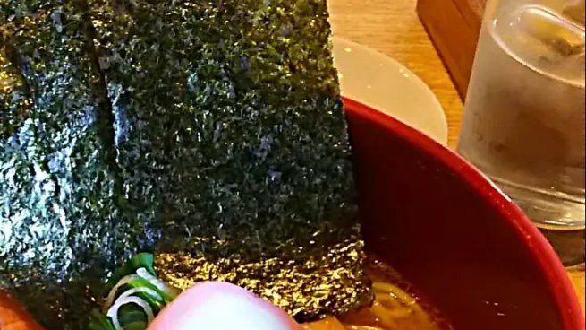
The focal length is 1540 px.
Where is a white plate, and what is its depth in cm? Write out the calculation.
Pixel: (388, 88)
Endpoints: (333, 48), (447, 130)
Size in the image = √((447 - 333)² + (130 - 48)²) = 140 px
Real size ≈ 4.1 cm
Distance from the camera = focal length · real size / size in the image = 1540 · 4.1 / 140 = 45.1 cm
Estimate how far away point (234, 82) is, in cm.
33.5
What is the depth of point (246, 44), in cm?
33.1
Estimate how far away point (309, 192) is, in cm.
34.6
